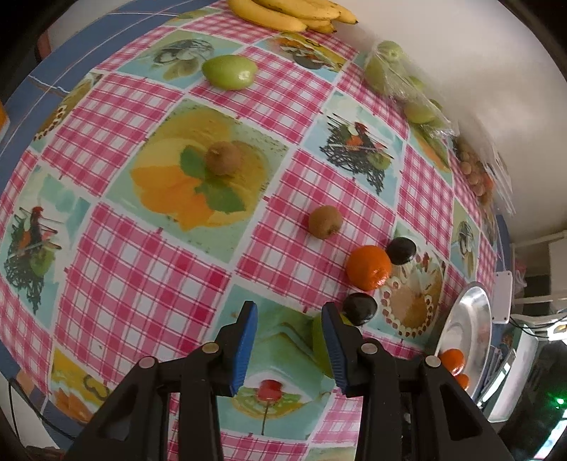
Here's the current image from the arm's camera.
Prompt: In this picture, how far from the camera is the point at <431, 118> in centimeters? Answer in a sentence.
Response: The distance from the camera to the point at <431, 118> comes out to 23.1 cm.

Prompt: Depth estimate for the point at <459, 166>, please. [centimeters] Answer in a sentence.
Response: The distance from the camera to the point at <459, 166> is 31.1 cm.

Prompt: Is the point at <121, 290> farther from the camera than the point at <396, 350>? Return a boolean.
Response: false

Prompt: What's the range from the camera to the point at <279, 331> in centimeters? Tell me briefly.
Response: The depth of the point at <279, 331> is 15.2 cm.

